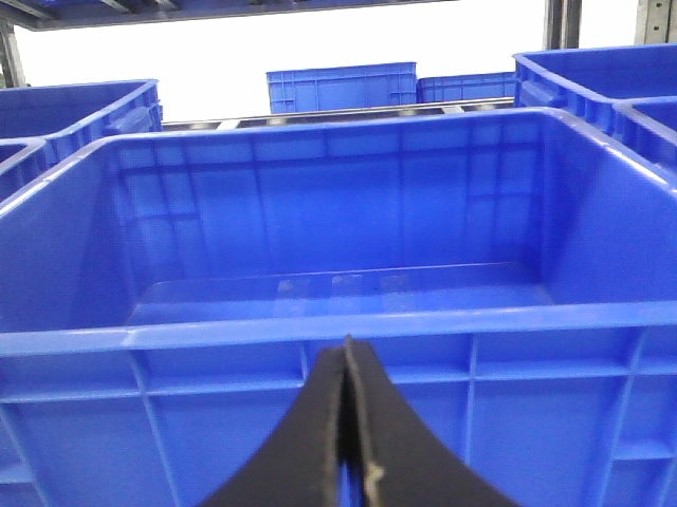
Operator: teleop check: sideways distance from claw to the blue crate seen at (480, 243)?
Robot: 145 millimetres right
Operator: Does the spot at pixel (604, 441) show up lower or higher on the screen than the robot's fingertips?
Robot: lower
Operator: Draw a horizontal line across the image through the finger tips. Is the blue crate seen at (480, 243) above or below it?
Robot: above
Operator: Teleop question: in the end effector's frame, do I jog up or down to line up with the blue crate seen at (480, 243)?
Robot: down
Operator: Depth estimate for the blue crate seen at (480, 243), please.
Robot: 523 millimetres
